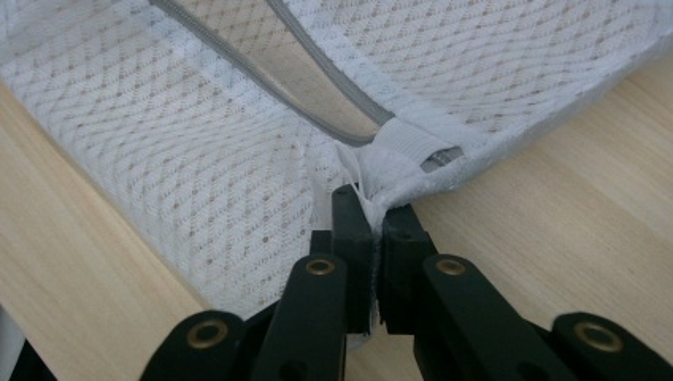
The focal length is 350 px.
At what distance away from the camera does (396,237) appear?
0.08 m

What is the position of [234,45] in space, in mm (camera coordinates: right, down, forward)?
(-45, -65, 153)

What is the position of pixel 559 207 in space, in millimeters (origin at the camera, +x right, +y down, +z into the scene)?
(83, 6, 128)

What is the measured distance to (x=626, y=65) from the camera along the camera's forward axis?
0.404 ft

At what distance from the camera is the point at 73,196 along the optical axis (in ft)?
0.48

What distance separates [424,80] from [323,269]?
0.10 m

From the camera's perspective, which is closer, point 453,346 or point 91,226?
point 453,346

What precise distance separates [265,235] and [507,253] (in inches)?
3.42

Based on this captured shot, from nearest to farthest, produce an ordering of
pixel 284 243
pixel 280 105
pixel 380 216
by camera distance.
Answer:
1. pixel 380 216
2. pixel 284 243
3. pixel 280 105

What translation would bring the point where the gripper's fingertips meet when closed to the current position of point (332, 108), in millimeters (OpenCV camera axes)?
(-10, -40, 29)

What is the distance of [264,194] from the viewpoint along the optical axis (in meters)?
0.12

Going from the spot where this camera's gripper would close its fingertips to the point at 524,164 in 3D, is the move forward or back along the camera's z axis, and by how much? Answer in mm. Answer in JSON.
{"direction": "forward", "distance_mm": 20}

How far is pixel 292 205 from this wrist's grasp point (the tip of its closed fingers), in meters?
0.03

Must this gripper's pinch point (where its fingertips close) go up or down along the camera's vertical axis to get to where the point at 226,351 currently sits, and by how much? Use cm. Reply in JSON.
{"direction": "down", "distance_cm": 1.8}

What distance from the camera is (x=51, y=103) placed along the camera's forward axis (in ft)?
0.50

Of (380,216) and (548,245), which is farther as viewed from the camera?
(548,245)

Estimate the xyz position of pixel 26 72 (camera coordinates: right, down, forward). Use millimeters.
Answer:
(-139, -53, 153)

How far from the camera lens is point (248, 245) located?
4.52 inches

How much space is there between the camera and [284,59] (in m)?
0.15

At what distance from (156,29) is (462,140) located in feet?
0.46

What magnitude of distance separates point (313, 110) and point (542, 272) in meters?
0.10

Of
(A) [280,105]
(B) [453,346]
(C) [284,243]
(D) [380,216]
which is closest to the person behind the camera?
(B) [453,346]

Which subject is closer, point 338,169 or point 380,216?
point 380,216

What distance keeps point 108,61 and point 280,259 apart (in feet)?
0.40

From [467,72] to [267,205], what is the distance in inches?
3.60

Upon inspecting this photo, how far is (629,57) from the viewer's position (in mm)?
122

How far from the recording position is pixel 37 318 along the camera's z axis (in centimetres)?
13.4
